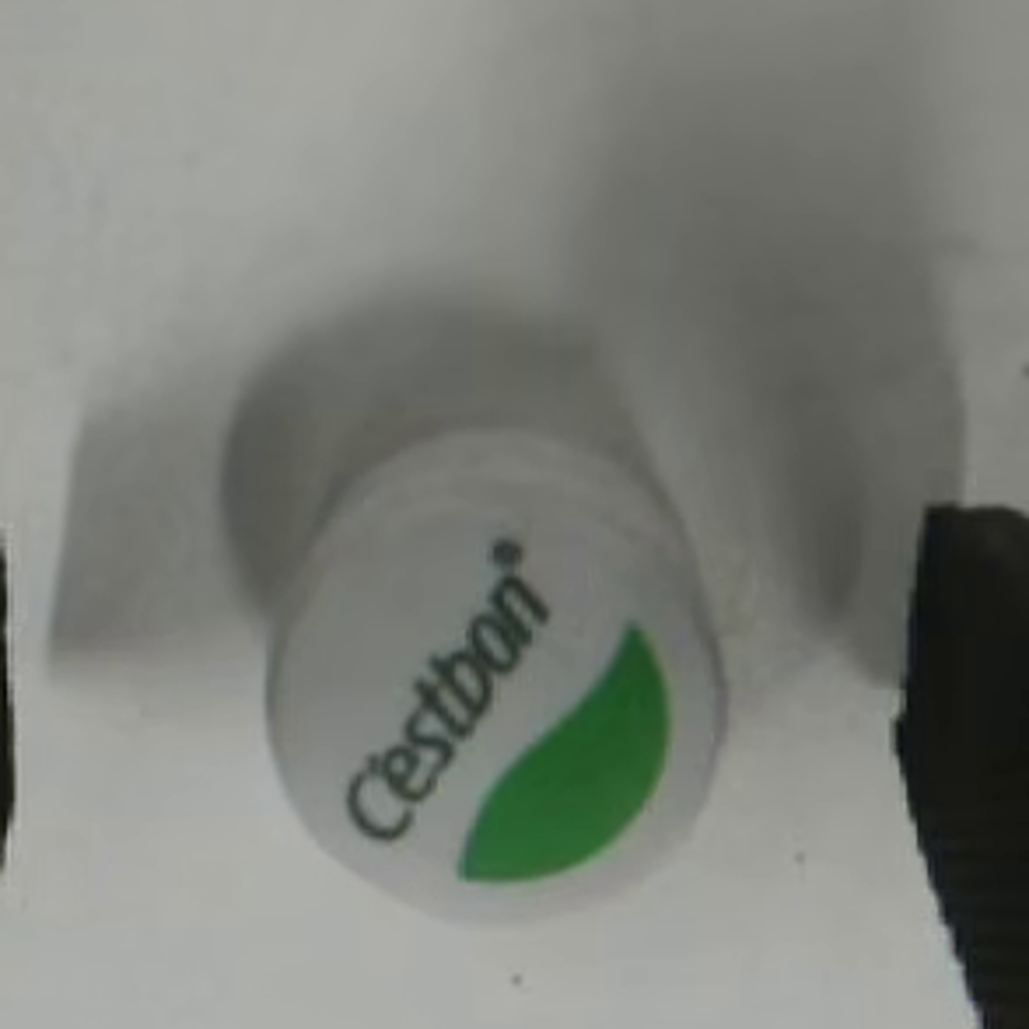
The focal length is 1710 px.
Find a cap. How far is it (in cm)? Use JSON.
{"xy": [495, 701], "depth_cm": 10.7}
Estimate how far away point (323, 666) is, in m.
0.107
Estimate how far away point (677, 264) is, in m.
0.116
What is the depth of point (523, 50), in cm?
11.3
